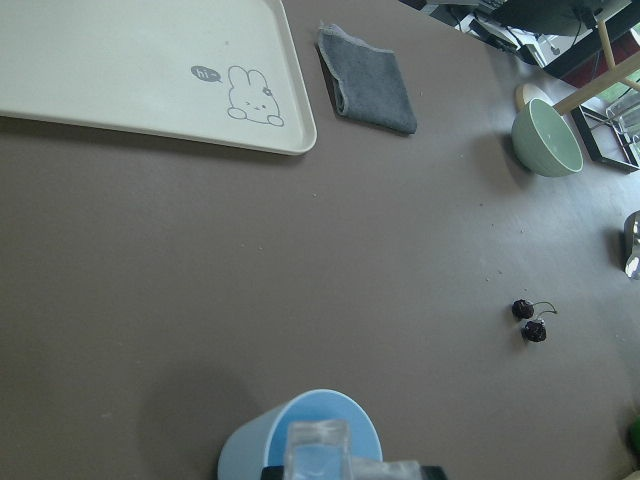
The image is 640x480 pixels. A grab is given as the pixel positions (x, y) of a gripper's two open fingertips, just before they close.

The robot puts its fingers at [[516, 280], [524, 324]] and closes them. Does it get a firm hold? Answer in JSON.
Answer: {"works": false, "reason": "finger_hits_object"}

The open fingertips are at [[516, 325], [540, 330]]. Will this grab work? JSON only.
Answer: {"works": true}

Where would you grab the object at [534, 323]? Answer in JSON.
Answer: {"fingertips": [[525, 310], [536, 356]]}

